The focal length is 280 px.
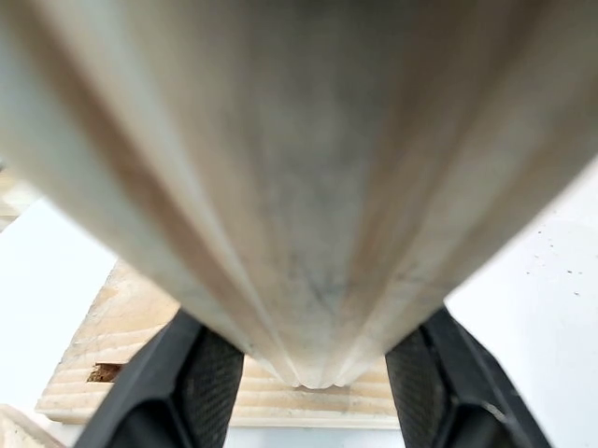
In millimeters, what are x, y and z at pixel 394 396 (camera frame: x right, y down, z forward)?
(23, 40, 77)

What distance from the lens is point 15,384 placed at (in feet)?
0.647

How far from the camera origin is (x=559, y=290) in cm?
18.9

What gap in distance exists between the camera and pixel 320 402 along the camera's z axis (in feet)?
0.407

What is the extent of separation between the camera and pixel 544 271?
0.653 feet

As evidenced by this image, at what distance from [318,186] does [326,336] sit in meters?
0.040

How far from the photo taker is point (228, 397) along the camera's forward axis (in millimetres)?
73

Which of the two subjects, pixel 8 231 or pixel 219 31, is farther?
pixel 8 231

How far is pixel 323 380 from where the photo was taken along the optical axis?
0.317 feet

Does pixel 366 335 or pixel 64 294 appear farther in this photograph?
pixel 64 294

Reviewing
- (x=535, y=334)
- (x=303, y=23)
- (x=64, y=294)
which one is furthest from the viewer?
(x=64, y=294)

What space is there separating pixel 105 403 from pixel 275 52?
0.067 meters

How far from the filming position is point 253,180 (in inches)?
1.62

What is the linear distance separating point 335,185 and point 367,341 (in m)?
0.044

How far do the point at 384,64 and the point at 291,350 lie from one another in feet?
0.210

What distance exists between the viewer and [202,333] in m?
0.063

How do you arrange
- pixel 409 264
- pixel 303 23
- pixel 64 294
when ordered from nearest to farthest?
pixel 303 23
pixel 409 264
pixel 64 294

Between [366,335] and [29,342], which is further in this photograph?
[29,342]

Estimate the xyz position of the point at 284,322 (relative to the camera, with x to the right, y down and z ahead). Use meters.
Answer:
(-0.005, 0.017, 0.063)

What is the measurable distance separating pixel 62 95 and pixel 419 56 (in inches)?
1.68

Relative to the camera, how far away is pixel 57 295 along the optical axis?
0.247 meters

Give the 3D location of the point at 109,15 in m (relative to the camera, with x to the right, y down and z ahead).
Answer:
(-0.023, -0.027, 0.032)
